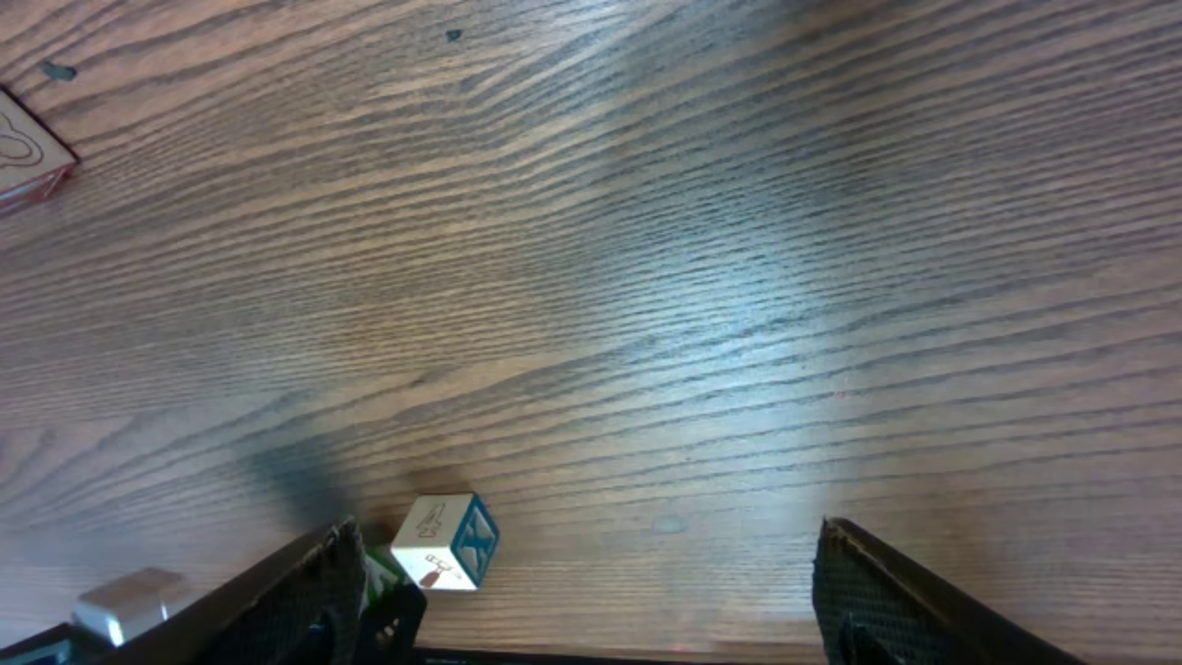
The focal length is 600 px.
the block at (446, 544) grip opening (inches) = 1.8
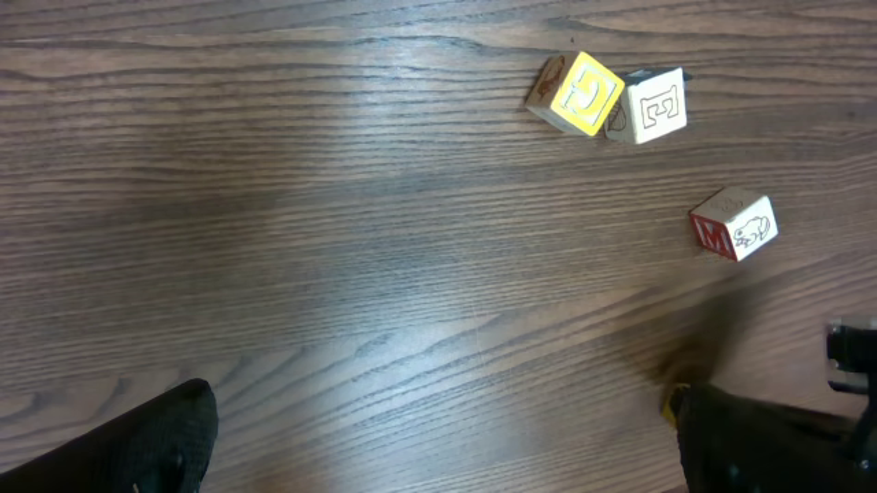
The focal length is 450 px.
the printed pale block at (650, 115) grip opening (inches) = 1.3
